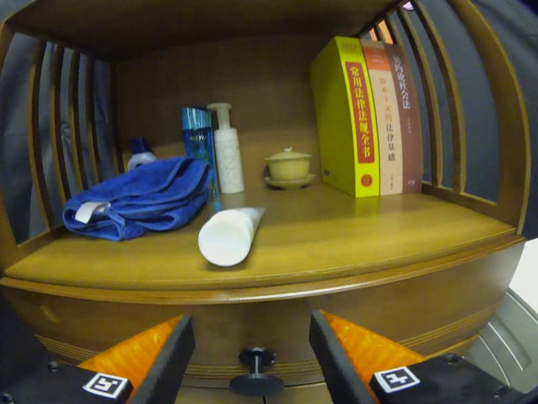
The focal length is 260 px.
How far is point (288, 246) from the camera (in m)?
0.211
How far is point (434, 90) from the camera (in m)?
0.251
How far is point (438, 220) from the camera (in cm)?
22.1
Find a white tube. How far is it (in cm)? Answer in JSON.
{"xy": [228, 230], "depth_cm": 17.4}
